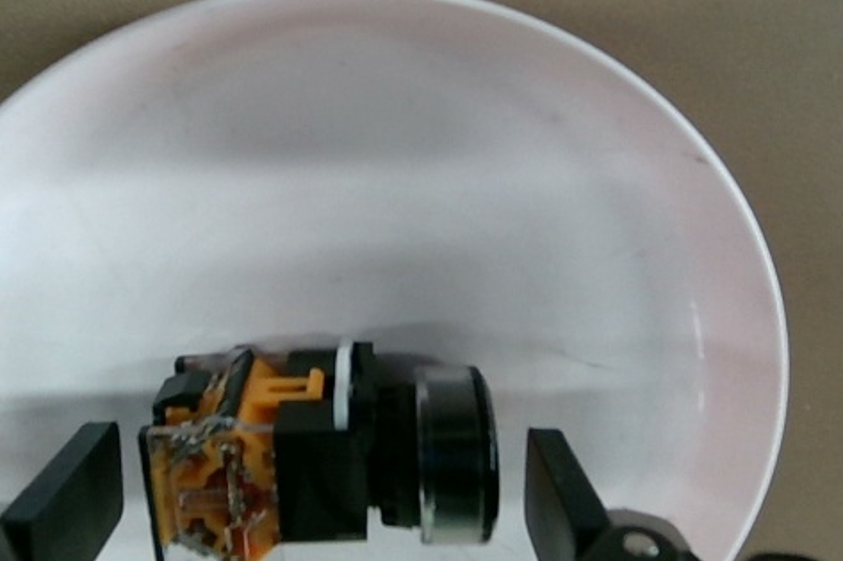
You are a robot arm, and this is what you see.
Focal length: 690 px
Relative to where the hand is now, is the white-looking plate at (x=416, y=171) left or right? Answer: right
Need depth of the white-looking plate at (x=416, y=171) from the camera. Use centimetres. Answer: 14.1
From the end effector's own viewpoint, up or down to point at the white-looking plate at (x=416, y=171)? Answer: up
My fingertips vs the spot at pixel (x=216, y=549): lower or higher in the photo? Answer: higher
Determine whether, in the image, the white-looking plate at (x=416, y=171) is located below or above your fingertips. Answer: above
